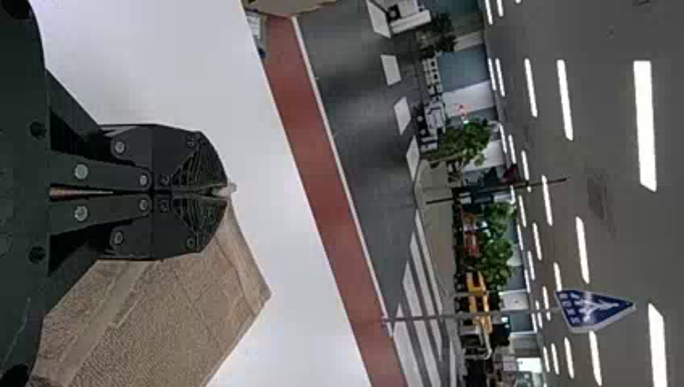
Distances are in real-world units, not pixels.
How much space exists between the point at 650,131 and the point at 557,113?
10.298 ft

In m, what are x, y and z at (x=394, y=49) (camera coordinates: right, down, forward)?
(1.202, -3.290, 8.014)

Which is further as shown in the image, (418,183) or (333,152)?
(418,183)

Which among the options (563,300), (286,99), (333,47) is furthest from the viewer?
(333,47)

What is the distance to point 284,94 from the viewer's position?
2368mm

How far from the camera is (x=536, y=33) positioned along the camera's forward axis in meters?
6.312

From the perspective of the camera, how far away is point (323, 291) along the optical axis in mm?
533

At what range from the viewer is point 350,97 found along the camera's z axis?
12.894 feet

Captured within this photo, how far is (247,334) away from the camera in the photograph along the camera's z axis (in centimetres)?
35.9

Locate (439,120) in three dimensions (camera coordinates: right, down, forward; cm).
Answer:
(251.7, -186.0, 902.1)

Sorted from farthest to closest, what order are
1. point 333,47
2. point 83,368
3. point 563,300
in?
point 333,47 → point 563,300 → point 83,368

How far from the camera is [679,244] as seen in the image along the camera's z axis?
3.093m

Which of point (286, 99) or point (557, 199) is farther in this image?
point (557, 199)

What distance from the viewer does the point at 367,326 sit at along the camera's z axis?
2.973 meters

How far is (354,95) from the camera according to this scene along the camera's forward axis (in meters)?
4.050

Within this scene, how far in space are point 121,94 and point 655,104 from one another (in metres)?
4.078

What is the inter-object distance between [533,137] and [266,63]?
7849 millimetres

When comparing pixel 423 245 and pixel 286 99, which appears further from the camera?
pixel 423 245

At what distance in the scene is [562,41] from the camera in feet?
16.726

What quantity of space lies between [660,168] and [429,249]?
4.101 m

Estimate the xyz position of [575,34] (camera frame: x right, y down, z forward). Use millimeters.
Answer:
(3069, -2077, 4555)

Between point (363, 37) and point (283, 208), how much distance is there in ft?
17.409

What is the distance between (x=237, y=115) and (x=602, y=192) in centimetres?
561.2
